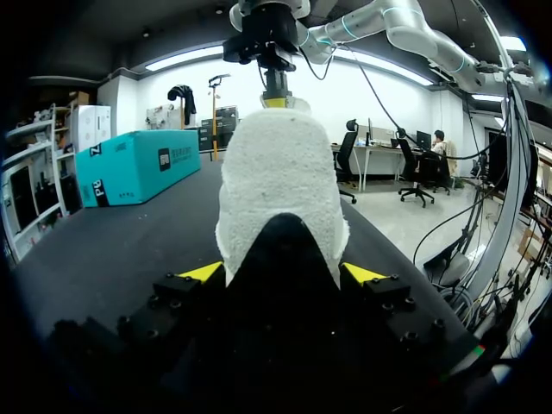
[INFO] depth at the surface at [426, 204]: 2.15 meters
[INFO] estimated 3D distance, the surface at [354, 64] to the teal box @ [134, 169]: 3.75 meters
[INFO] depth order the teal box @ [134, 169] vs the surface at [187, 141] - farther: the surface at [187, 141]
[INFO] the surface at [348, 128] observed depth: 2.14 meters
